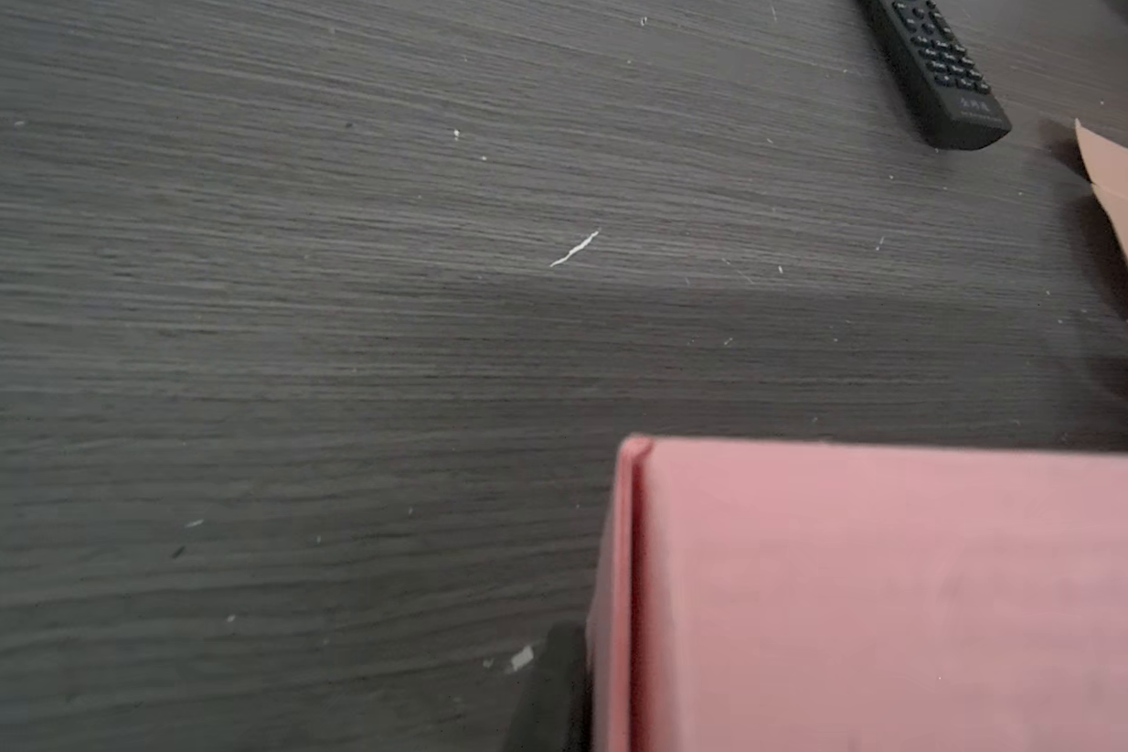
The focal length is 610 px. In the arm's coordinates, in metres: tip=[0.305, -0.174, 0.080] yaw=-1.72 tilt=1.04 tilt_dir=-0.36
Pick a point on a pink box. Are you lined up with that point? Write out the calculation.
Pink box: pixel (1037, 643)
Where the gripper would land, going straight down: (505, 679)
Error right in the picture ~ 0.025 m
Error up in the picture ~ 0.000 m
Picture right, in the arm's axes = (cos(yaw), sin(yaw)) = (cos(-1.72), sin(-1.72)) = (-0.149, -0.989)
Picture up, in the arm's axes = (-sin(yaw), cos(yaw)) = (0.989, -0.149)
Move = error right * picture right + error up * picture up = 0.025 * (-0.149, -0.989) + 0.000 * (0.989, -0.149) = (-0.004, -0.025) m
Goal = tip + move = (0.305, -0.174) + (-0.004, -0.025) = (0.301, -0.199) m
Length of the move = sqrt((-0.004)**2 + (-0.025)**2) = 0.025 m
Lined up (within 0.02 m)? 0.025 >= 0.02, so no
